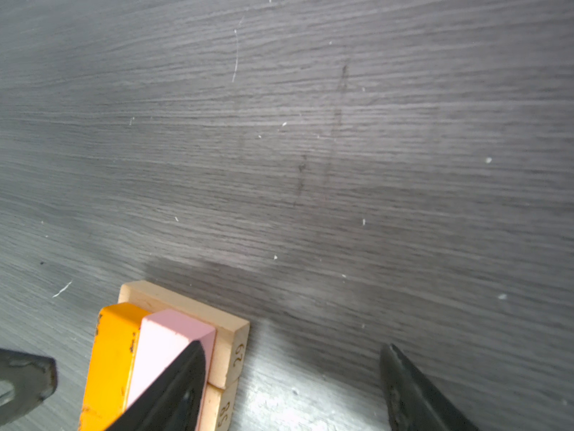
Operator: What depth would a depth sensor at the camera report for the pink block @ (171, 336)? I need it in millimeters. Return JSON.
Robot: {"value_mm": 100}
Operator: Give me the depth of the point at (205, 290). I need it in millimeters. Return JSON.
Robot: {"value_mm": 131}
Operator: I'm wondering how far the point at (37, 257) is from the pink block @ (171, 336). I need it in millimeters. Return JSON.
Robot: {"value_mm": 174}
